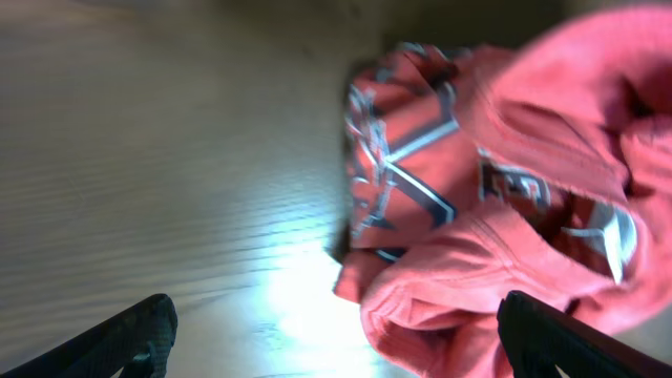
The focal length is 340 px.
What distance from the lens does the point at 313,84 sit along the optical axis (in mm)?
212

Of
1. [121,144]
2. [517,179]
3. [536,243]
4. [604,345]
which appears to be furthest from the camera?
[121,144]

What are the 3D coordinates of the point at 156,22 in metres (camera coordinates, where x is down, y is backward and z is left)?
(-0.096, -0.193, 0.104)

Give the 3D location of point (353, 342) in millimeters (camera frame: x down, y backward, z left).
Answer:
(116, -258, -11)

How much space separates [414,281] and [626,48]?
0.146 metres

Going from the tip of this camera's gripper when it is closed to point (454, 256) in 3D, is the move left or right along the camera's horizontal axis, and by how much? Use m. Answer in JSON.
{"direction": "right", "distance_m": 0.055}

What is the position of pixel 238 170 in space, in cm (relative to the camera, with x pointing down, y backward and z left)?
(-1.2, -21.8, 6.4)

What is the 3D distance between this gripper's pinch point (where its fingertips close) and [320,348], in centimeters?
18.2

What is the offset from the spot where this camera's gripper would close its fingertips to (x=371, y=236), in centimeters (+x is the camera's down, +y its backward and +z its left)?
(-0.7, -10.0, -2.0)

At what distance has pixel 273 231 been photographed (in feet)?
0.755

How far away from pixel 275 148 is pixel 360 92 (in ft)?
0.211

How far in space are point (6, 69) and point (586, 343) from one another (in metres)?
0.281

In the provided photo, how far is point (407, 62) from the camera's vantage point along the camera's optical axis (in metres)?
0.194

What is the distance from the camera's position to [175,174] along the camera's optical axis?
0.214 metres

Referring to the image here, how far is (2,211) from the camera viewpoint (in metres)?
0.205

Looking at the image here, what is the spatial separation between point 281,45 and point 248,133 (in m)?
0.057

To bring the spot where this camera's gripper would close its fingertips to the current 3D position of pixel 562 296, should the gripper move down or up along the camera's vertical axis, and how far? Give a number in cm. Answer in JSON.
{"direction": "down", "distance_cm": 1.9}

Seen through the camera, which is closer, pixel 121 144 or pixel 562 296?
pixel 562 296

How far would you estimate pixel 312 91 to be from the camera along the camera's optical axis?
0.213m

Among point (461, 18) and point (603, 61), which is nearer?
point (603, 61)

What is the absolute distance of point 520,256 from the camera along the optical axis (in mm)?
157

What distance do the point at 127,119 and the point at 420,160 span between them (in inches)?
6.82

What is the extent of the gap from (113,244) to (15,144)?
0.079 meters

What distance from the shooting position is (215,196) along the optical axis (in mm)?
220

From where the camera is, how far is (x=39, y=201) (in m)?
0.207

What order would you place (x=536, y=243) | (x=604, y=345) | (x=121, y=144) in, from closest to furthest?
1. (x=604, y=345)
2. (x=536, y=243)
3. (x=121, y=144)

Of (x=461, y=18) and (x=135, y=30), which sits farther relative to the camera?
(x=461, y=18)
